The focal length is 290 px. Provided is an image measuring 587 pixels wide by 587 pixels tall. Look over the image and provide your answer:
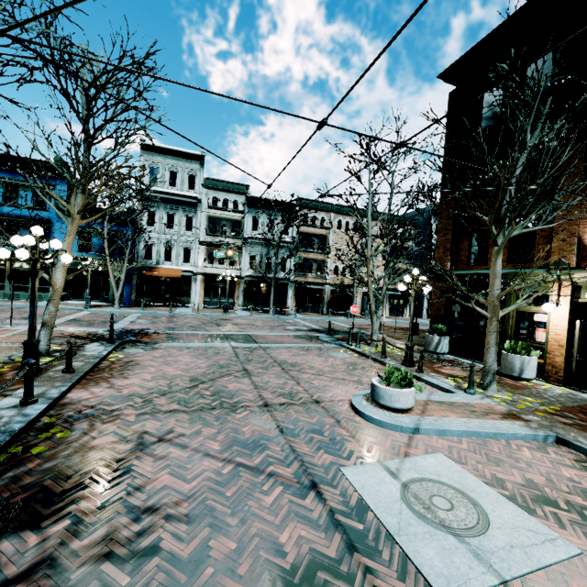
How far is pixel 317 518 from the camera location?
3609 mm

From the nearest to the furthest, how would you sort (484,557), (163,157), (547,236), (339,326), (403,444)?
(484,557) < (403,444) < (547,236) < (339,326) < (163,157)

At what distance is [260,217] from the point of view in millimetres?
29188

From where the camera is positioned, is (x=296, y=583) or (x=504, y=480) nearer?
(x=296, y=583)

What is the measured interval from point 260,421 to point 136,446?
7.41 feet

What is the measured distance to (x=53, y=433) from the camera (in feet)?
16.6

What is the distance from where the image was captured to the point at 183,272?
27.0 metres

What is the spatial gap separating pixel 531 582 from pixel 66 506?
17.0 feet

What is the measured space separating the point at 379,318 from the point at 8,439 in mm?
13124

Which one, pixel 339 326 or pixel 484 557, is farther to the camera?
pixel 339 326

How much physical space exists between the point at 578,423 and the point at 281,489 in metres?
7.45

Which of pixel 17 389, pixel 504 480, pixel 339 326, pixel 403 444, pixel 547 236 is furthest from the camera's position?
pixel 339 326

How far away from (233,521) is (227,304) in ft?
70.0

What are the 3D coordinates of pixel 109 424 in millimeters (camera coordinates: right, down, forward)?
(-3441, 2446, 5492)

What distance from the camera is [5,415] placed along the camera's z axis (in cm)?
524

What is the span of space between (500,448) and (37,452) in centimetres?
804

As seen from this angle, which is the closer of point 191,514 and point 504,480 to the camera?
point 191,514

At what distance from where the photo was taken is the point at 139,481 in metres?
4.04

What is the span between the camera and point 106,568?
2812mm

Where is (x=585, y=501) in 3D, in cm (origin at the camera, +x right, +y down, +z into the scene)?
(429, 305, 431)

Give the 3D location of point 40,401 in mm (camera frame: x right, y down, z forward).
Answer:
(-5071, 2163, 5891)

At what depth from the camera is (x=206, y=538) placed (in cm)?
321

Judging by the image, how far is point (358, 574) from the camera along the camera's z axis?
2932mm
